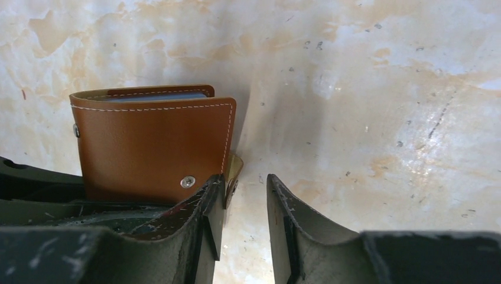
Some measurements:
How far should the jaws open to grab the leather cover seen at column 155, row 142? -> Around 75mm.
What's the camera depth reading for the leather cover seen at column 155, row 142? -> Around 127mm.
